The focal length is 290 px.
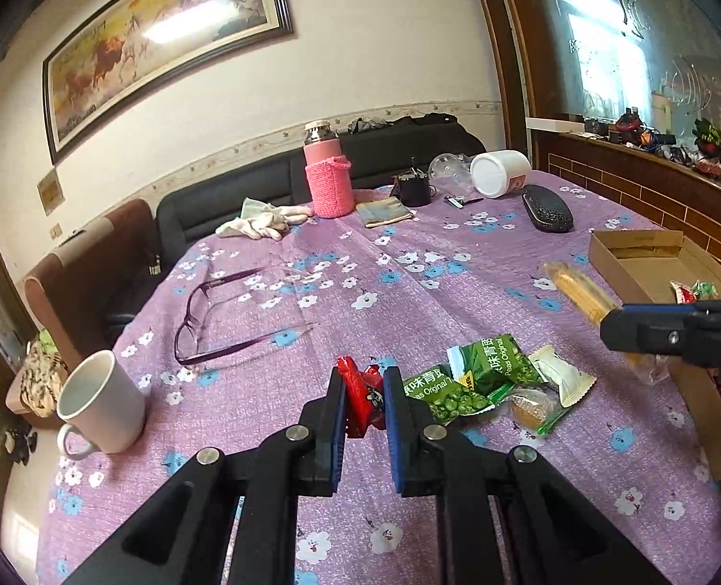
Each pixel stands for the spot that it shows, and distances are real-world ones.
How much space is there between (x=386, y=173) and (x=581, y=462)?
1459mm

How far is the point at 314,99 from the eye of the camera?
1.362 meters

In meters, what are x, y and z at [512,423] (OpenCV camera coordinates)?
(0.096, 0.082, 0.153)

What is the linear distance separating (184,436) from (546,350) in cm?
29.1

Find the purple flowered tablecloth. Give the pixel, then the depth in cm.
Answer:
(416,283), 29.0 cm

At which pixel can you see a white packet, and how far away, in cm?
(563, 378), 14.9 cm

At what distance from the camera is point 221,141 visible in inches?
54.34

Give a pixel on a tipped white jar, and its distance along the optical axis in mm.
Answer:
[501,171], 440 mm

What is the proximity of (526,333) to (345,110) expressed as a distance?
1.627 metres

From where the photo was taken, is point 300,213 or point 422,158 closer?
point 300,213

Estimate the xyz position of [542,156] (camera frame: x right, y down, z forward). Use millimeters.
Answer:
(911, -689, 1149)

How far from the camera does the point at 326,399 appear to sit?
0.096 meters

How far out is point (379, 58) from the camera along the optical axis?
127.6 centimetres

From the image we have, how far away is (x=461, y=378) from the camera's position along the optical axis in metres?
0.183

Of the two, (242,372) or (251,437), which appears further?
(242,372)

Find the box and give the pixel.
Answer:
(630, 264)

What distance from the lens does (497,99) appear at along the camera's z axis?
1458 mm

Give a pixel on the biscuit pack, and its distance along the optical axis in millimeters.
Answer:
[573,288], 116 millimeters

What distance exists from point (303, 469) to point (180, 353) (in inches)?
10.71

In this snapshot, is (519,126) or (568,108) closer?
(568,108)

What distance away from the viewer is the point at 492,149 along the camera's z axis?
159.5 cm

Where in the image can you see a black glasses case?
(547, 209)

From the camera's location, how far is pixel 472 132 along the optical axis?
153.9 centimetres
